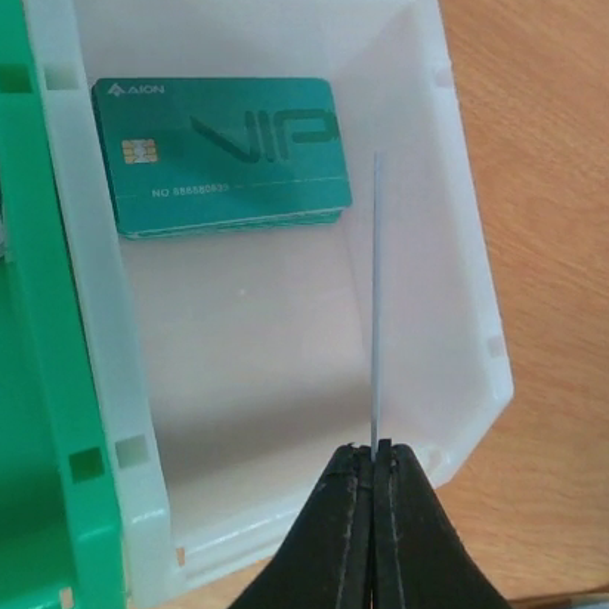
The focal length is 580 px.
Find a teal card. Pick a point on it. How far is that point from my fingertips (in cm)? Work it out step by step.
Where the fingertips would meet: at (373, 477), depth ≈ 9.5 cm
Teal card: at (204, 154), depth ≈ 20.9 cm
Forward = object depth - fingertip depth = 20.9 - 9.5 = 11.4 cm
Right of the fingertips ≈ -6.0 cm
Down from the fingertips ≈ -7.6 cm
Straight-line distance = √(forward² + right² + down²) = √(11.4² + (-6.0)² + (-7.6)²) = 15.0 cm
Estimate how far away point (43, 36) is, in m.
0.133
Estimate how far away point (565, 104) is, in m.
0.327
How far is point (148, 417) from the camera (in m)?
0.135
